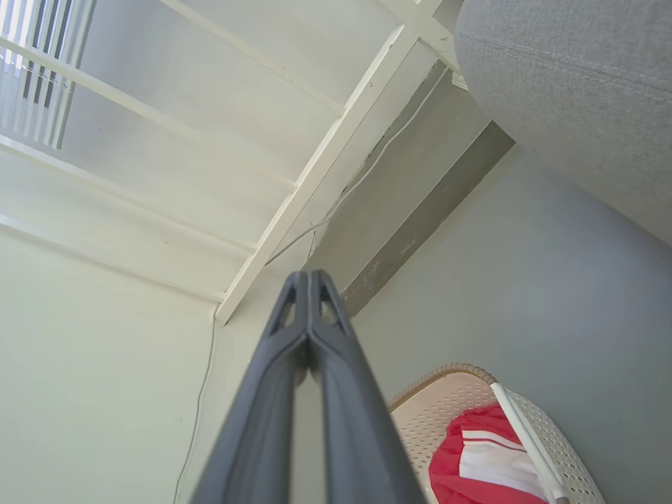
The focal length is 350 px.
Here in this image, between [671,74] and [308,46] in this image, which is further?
[308,46]

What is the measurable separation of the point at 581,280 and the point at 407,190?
0.348 metres

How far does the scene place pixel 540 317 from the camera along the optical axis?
1.634 feet

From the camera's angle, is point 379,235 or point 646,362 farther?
point 379,235

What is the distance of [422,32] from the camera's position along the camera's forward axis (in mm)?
628

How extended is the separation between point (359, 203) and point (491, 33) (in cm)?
59.0

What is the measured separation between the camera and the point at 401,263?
76.1cm

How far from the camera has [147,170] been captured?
87.6 centimetres

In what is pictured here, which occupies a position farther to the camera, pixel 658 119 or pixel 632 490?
pixel 632 490

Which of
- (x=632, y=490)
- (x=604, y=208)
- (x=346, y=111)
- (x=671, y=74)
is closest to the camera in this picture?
(x=671, y=74)

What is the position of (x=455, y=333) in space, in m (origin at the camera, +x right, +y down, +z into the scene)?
(0.193, 0.134, 0.599)

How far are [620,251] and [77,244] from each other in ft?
3.307

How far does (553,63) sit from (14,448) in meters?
1.110

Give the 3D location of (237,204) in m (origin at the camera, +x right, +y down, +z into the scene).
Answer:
(-0.284, -0.136, 0.990)

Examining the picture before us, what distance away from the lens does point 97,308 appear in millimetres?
801

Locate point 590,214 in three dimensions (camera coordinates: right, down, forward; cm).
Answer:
(33.4, -4.9, 49.5)

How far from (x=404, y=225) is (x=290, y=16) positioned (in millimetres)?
538

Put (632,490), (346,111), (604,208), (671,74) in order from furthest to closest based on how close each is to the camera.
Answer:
(346,111) > (604,208) > (632,490) > (671,74)

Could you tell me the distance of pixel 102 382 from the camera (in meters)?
0.791

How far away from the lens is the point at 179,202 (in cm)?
94.1

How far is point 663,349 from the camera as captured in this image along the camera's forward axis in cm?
38.1

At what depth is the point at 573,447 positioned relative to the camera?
405 millimetres

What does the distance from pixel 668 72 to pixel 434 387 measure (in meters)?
0.369
